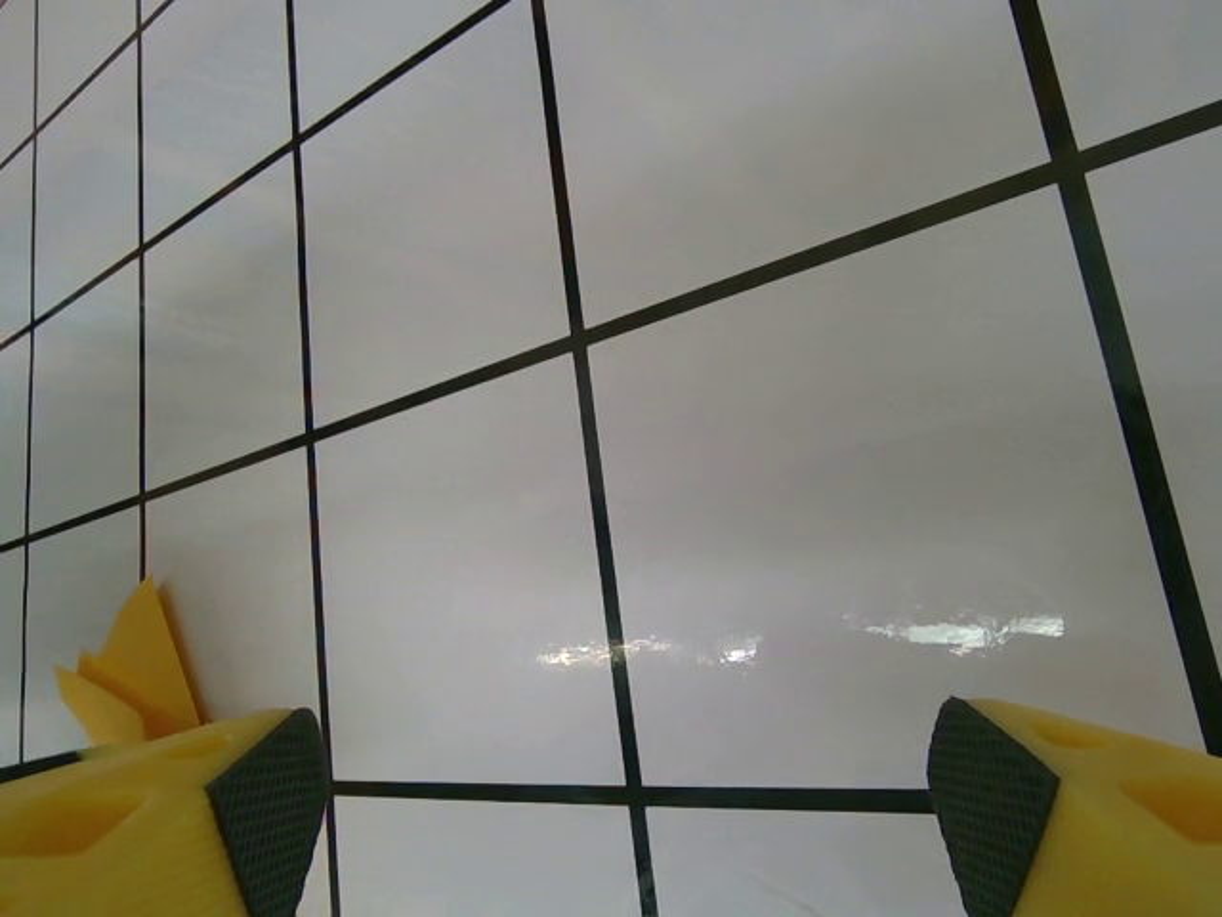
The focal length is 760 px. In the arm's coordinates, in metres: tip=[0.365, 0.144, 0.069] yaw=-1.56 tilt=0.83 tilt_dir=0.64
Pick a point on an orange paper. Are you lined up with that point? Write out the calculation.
Orange paper: at (134, 669)
Where the gripper would land if lowered vertically: (794, 693)
Error right in the image ≈ -0.241 m
Error up in the image ≈ -0.002 m
Image right, in the arm's axes = (cos(yaw), sin(yaw)) = (cos(-1.56), sin(-1.56)) = (0.011, -1.000)
Image up, in the arm's axes = (-sin(yaw), cos(yaw)) = (1.000, 0.011)
Move = error right * image right + error up * image up = -0.241 * (0.011, -1.000) + (-0.002) * (1.000, 0.011) = (-0.005, 0.241) m
Goal = tip + move = (0.365, 0.144) + (-0.005, 0.241) = (0.360, 0.385) m
Length of the move = sqrt((-0.005)^2 + 0.241^2) = 0.241 m
Lined up (within 0.02 m)? 0.241 >= 0.02, so no
